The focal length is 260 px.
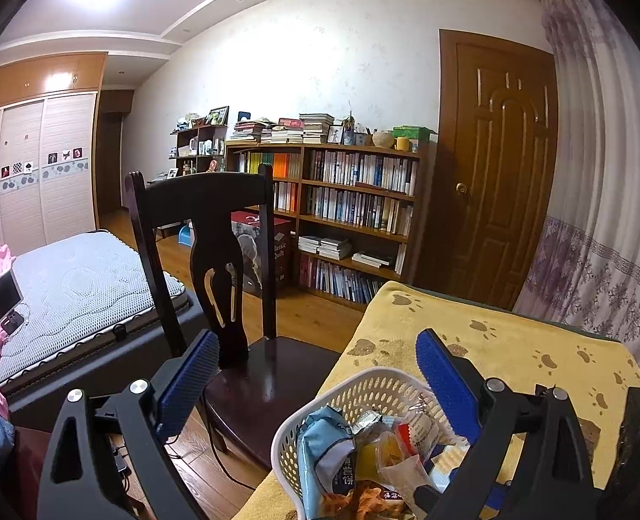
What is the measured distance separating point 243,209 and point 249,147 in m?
0.540

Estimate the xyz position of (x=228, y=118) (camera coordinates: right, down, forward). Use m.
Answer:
(-0.945, -1.471, 2.284)

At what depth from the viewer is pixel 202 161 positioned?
2.398 metres

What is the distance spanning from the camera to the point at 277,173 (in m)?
1.970

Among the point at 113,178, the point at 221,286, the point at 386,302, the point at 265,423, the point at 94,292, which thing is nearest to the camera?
the point at 386,302

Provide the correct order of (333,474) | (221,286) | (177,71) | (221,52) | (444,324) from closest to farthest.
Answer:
(333,474) < (444,324) < (221,286) < (221,52) < (177,71)

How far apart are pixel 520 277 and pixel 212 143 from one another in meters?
2.995

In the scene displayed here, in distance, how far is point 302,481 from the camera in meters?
0.116

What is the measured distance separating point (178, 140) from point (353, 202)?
2.328 m

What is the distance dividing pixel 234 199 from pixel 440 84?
1.610m

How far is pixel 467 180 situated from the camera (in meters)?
1.438

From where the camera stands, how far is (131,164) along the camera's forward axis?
377.3 cm

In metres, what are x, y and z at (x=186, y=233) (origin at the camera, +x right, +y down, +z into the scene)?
(-1.487, -0.300, 2.618)

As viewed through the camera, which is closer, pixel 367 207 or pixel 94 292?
pixel 94 292

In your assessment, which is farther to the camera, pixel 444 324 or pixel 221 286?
pixel 221 286

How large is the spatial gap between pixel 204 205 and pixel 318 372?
544mm

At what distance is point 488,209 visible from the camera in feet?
4.655

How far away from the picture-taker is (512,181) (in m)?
1.279

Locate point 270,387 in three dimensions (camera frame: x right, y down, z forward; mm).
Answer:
(-132, 343, 634)

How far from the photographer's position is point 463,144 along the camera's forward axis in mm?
1376

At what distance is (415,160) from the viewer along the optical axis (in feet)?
4.641

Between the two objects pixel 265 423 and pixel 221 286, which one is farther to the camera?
pixel 221 286

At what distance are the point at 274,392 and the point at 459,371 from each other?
25.51 inches
